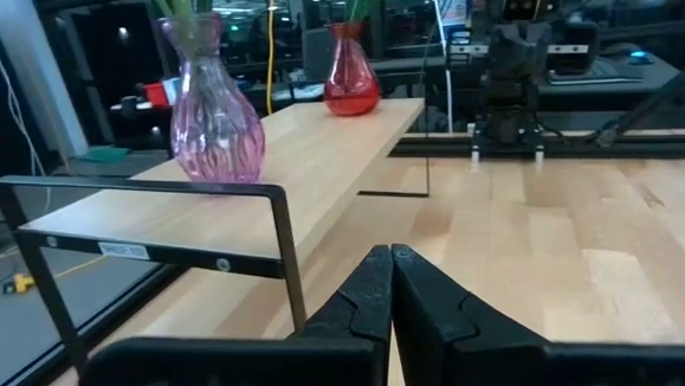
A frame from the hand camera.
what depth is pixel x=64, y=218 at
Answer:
~25.0 centimetres
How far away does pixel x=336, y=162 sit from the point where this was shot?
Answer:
~30.7 centimetres
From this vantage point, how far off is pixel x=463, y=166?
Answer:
~68.8 centimetres
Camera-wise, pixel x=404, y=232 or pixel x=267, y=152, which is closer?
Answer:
pixel x=267, y=152
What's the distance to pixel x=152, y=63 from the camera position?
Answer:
~365.1 centimetres
